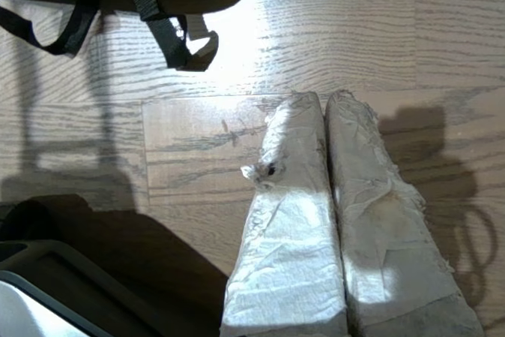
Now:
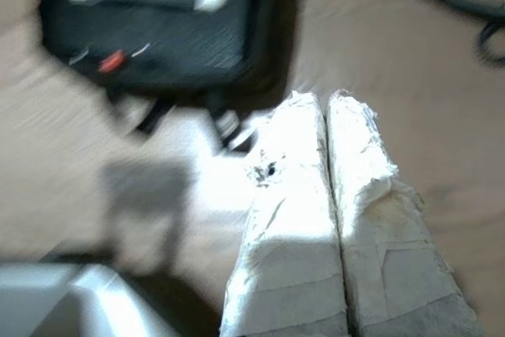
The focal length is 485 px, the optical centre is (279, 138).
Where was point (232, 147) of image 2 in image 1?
[183, 62]
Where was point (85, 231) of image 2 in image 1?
[16, 176]
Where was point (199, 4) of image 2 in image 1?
out of view
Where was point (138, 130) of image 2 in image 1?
[56, 48]
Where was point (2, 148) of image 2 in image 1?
out of view
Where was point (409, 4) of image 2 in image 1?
out of view
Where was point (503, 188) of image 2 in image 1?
out of view
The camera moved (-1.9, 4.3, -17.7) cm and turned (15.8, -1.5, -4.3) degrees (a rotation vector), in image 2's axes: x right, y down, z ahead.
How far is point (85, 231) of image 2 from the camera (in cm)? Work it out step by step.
Match in image 1: (16, 176)
Lens distortion: small
Corrected for the turn = (16, 176) rotated by (-15.8, 1.5, 4.3) degrees = (11, 295)
Parallax in x = 11 - 85 = -74 px
Pixels from centre = 11 - 279 = -268 px
Depth = (focal length * move right - pixels from centre * move ahead) / parallax = (485 * (-1.9) - (-268) * (-17.7)) / (-74) = (-921.5 - 4743.6) / (-74) = -5665.1 / (-74) = 76.6 cm
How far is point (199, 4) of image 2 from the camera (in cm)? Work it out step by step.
Match in image 1: out of view, so can't triangulate
Depth: about 63.5 cm
